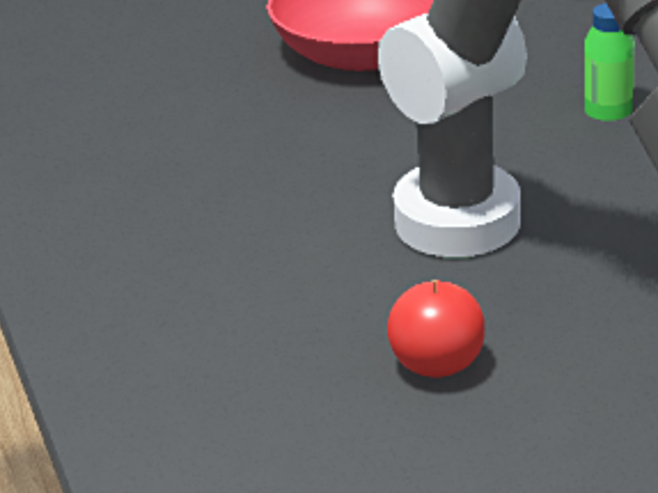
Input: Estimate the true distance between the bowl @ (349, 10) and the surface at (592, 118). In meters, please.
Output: About 0.30 meters apart.
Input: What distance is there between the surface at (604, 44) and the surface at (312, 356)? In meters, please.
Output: It comes to 0.41 meters.
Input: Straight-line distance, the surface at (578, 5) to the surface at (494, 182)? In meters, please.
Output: approx 0.40 meters
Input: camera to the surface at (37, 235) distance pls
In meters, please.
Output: Roughly 1.39 meters.
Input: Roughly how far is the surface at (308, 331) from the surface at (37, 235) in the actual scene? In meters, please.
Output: Estimated: 0.26 meters.
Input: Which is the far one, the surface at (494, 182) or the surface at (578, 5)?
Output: The surface at (578, 5).
